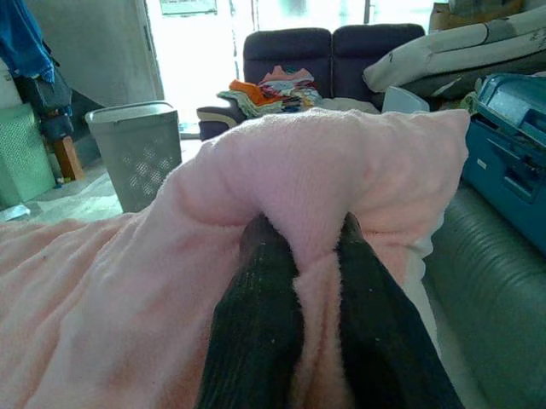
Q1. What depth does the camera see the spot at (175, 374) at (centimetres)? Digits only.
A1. 7.8

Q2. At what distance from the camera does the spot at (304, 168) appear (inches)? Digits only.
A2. 3.0

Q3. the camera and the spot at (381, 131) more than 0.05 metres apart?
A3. Yes

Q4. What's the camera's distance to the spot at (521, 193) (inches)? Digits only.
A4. 30.2

